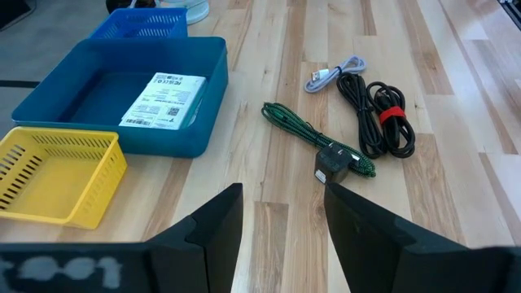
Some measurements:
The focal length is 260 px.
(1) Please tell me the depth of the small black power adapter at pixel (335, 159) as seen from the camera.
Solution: 28.6 cm.
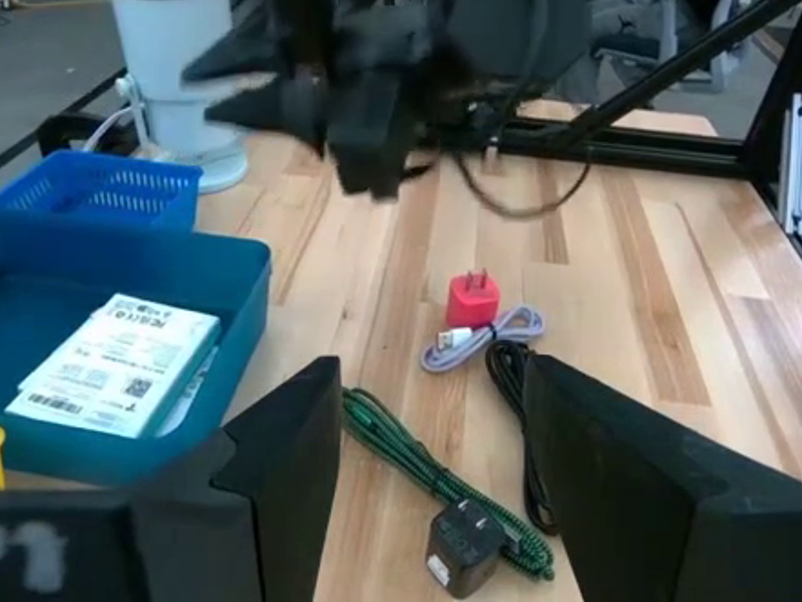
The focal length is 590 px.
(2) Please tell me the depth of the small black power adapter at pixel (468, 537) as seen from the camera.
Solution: 30.0 cm.
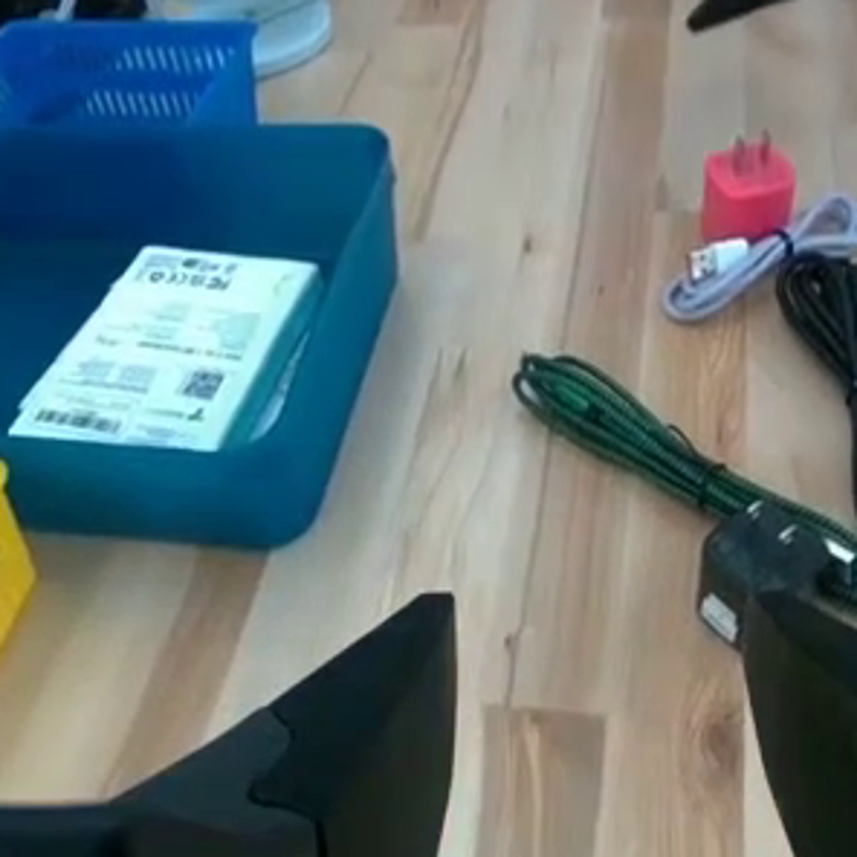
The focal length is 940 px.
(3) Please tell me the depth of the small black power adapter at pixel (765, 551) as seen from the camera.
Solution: 28.9 cm.
